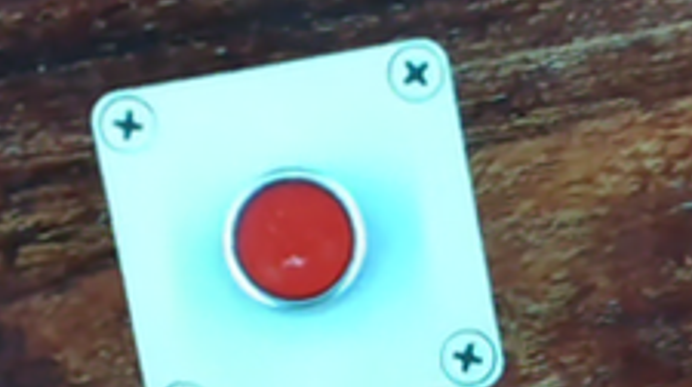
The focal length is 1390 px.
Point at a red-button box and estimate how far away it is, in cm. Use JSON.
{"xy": [302, 244], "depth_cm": 27.4}
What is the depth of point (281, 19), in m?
0.367
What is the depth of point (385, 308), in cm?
28.7
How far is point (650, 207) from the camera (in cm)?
37.4
